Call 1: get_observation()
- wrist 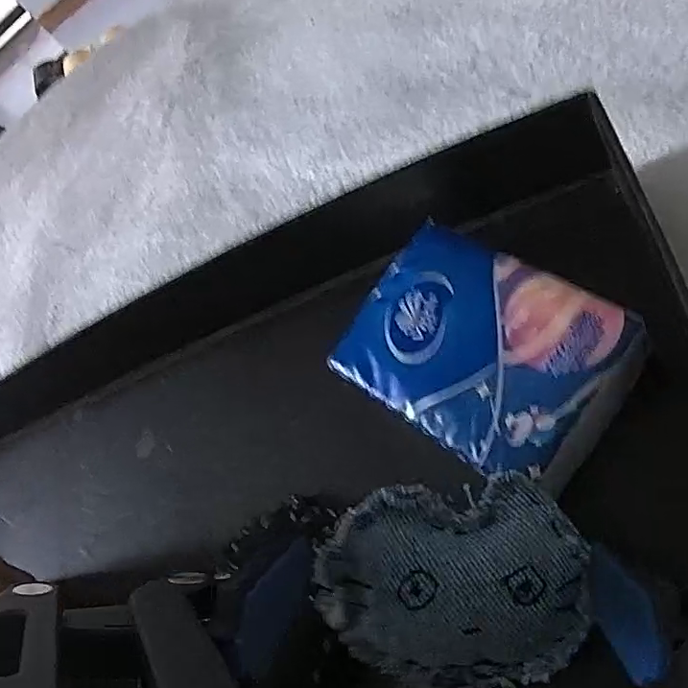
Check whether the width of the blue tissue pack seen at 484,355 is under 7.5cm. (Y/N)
Y
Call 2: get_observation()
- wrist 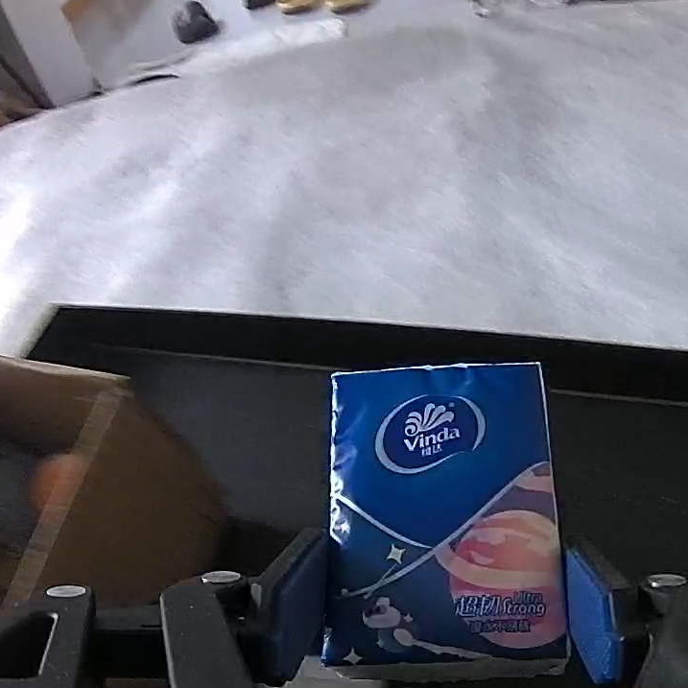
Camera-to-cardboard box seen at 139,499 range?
around 21.6cm
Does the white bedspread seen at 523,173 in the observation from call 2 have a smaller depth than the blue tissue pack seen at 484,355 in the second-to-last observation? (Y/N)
N
